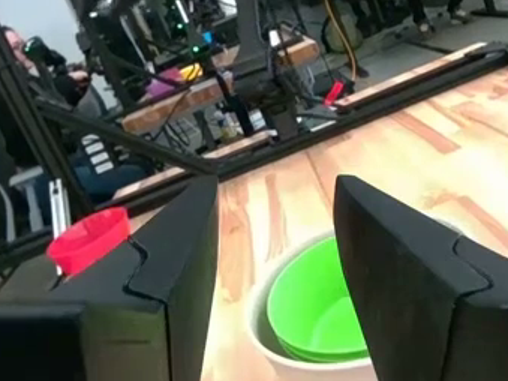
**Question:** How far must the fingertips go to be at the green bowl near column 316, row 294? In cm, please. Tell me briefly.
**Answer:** About 26.1 centimetres straight-line.

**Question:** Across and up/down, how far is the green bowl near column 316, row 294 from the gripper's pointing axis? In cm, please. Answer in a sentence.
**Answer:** Move 4.4 centimetres to the right and 18.0 centimetres down.

